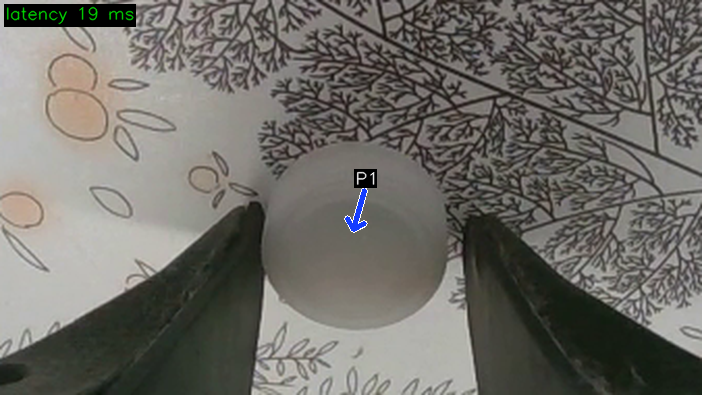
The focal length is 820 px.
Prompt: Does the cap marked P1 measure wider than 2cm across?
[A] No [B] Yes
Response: [B]

